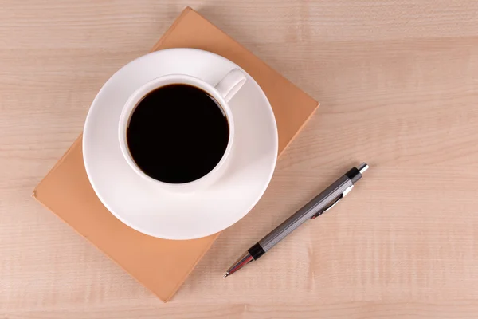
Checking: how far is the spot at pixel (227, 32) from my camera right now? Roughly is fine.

The spot at pixel (227, 32) sits about 25 in away.

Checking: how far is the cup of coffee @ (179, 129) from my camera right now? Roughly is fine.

The cup of coffee @ (179, 129) sits about 21 in away.

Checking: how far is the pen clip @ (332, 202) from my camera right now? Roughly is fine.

The pen clip @ (332, 202) sits about 24 in away.

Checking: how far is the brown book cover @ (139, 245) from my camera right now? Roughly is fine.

The brown book cover @ (139, 245) sits about 23 in away.

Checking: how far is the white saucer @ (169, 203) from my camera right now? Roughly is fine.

The white saucer @ (169, 203) sits about 22 in away.

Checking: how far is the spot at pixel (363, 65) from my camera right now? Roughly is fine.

The spot at pixel (363, 65) sits about 25 in away.

